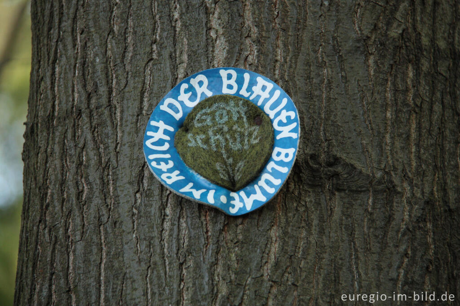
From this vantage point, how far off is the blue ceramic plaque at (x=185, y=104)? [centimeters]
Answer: 64.3cm.
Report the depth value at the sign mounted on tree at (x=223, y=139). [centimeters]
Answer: 63.1cm.
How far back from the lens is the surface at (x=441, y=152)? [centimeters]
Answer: 67.4cm.
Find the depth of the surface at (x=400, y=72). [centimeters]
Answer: 67.6cm.
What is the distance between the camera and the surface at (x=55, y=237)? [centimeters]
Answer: 66.3cm.
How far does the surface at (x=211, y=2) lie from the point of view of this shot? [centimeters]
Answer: 67.3cm.
